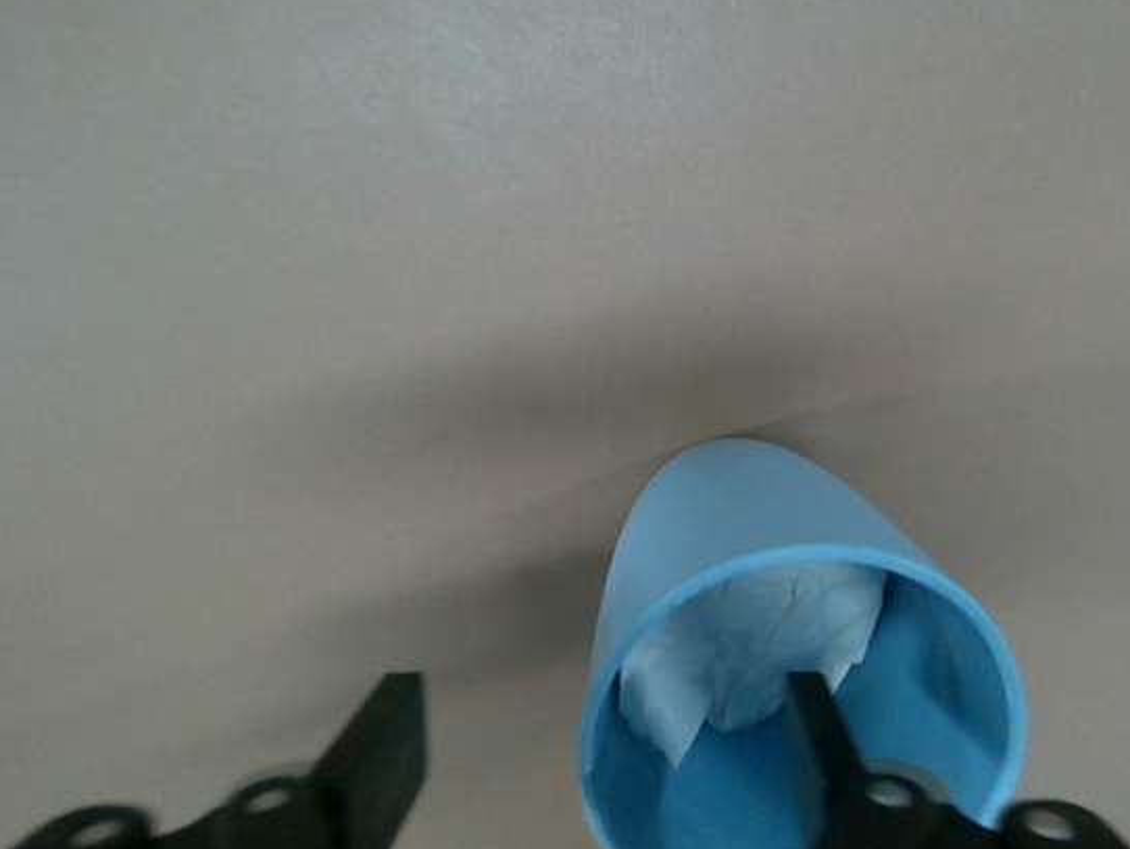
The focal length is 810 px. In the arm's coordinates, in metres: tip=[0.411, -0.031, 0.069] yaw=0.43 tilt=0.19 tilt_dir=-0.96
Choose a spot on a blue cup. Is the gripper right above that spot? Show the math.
Blue cup: pixel (739, 505)
Spot straight below the gripper: (604, 704)
Offset right in the picture ≈ 0.029 m
Offset up in the picture ≈ 0.037 m
Picture right, in the arm's axes = (cos(yaw), sin(yaw)) = (cos(0.43), sin(0.43)) = (0.909, 0.417)
Picture up, in the arm's axes = (-sin(yaw), cos(yaw)) = (-0.417, 0.909)
Move = offset right * picture right + offset up * picture up = 0.029 * (0.909, 0.417) + 0.037 * (-0.417, 0.909) = (0.011, 0.046) m
New position = tip + move = (0.411, -0.031) + (0.011, 0.046) = (0.422, 0.015) m
Distance to move = sqrt(0.011^2 + 0.046^2) = 0.047 m
Lined up (within 0.02 m)? 0.047 >= 0.02, so no
